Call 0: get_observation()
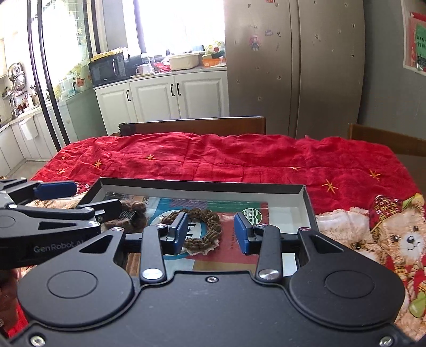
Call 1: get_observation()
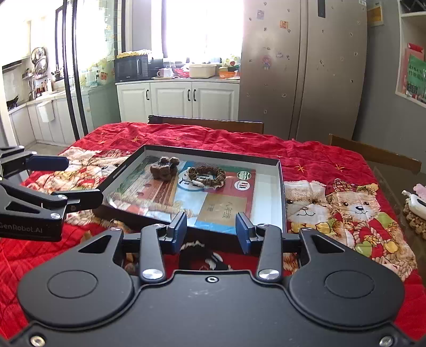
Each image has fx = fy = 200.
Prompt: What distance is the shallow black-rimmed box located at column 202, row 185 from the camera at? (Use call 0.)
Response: 27.1 cm

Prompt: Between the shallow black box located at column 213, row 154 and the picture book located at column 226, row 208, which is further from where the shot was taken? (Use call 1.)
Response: the shallow black box

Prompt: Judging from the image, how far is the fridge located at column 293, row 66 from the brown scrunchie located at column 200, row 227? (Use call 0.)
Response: 112.7 cm

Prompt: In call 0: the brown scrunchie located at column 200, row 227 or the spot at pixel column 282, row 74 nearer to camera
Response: the brown scrunchie located at column 200, row 227

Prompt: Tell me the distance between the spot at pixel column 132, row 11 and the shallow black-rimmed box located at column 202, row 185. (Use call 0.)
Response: 228.4 cm

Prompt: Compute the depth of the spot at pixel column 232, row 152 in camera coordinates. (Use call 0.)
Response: 39.1 cm

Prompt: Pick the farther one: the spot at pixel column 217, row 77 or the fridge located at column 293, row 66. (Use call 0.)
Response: the spot at pixel column 217, row 77

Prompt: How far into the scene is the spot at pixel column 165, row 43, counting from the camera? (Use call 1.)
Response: 197.6 cm

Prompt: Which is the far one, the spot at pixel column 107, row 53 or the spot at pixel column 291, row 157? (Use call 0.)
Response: the spot at pixel column 107, row 53

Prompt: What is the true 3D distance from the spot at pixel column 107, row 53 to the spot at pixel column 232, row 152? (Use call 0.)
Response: 184.1 cm

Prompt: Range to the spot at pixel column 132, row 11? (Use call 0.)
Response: 151.3 cm

